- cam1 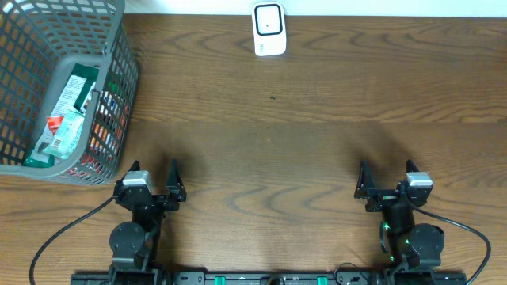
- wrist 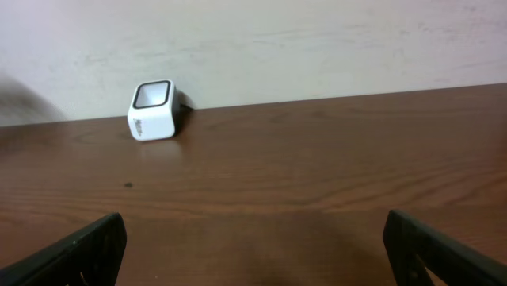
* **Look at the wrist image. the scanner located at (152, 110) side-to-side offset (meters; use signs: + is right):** -0.192
